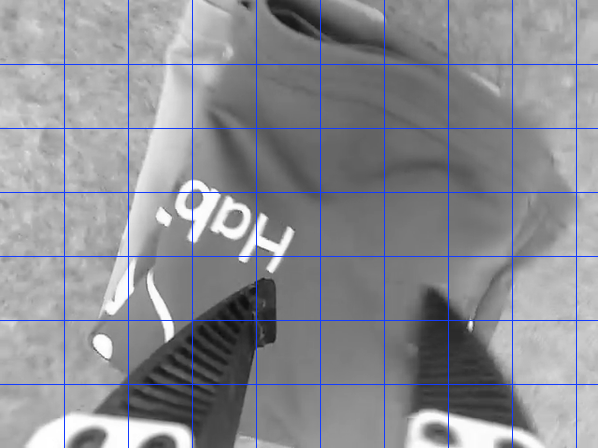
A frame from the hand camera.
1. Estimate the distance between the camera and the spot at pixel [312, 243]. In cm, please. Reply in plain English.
The depth is 18 centimeters.
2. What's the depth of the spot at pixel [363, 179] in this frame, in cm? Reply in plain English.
I'd estimate 18 centimeters.
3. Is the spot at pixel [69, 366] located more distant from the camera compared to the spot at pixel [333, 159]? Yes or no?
Yes.
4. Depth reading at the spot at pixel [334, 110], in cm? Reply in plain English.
That's 17 centimeters.
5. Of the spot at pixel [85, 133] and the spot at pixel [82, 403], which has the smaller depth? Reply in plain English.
The spot at pixel [85, 133], I think.
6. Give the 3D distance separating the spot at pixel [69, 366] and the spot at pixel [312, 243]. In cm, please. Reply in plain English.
My estimate is 14 centimeters.
